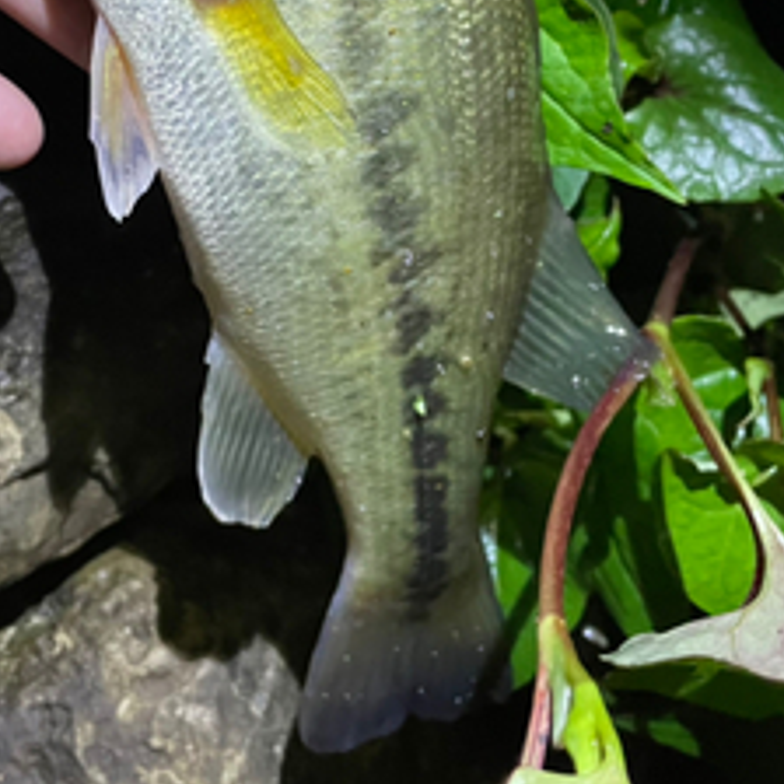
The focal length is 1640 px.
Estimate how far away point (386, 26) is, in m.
0.305
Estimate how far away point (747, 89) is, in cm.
38.7
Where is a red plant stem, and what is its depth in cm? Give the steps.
Location: (579, 481)
Endpoints: (540, 617), (652, 334)
Apparent size = √((652 − 540)² + (617 − 334)²) = 304 px
Real size ≈ 6.0 cm
Distance = focal length × real size ÷ apparent size = 1640 × 6.0 ÷ 304 = 32.4 cm
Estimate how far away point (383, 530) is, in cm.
35.5
